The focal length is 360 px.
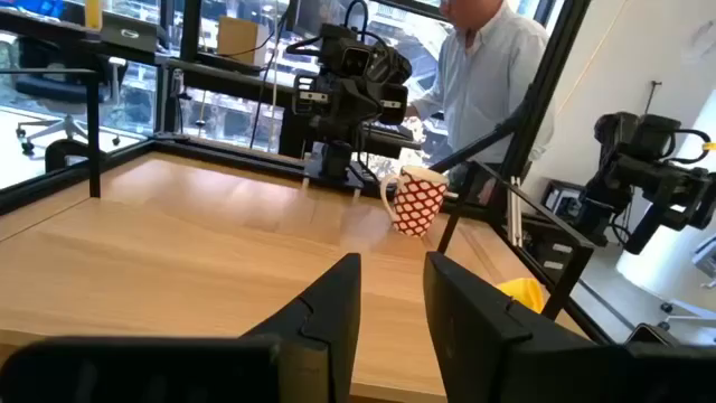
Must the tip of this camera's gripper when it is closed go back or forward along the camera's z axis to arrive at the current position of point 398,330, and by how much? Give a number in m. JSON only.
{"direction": "forward", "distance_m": 0.206}

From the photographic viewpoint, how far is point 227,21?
1.047 m

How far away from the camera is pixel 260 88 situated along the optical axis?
3.409 feet

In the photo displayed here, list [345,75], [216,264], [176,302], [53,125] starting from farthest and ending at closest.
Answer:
[53,125]
[345,75]
[216,264]
[176,302]

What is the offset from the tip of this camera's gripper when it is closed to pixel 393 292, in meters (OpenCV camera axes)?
(0.023, 0.070, 0.261)

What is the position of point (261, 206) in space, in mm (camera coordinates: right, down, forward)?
(-167, 2, 605)

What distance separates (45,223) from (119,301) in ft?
0.470

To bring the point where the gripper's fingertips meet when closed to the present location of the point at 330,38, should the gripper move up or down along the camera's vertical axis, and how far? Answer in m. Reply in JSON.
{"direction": "up", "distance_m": 0.289}

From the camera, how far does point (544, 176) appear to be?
125.09 inches

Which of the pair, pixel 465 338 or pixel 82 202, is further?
pixel 82 202

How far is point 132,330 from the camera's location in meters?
0.245

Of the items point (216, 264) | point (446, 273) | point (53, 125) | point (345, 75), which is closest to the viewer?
point (446, 273)

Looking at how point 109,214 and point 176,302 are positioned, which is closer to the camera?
point 176,302

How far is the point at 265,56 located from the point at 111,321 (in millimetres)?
1004

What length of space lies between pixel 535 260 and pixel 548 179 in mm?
2897

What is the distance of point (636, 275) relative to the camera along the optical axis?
2816 mm

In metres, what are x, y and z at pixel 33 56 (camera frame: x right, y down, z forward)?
(-1.821, -0.827, 1.991)

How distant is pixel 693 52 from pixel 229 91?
367.3 centimetres

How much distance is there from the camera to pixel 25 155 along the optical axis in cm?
201.6

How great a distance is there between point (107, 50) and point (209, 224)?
1.506m

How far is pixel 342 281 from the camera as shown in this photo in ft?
0.267

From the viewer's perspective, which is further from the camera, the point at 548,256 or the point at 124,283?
the point at 548,256

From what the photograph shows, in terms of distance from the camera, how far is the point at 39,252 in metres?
0.295

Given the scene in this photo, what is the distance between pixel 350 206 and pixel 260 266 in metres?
0.365

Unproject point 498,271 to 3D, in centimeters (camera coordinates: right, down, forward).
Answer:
(21.8, 10.5, 57.5)

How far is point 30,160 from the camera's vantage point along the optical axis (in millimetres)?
1971

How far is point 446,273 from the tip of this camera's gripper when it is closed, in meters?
0.025
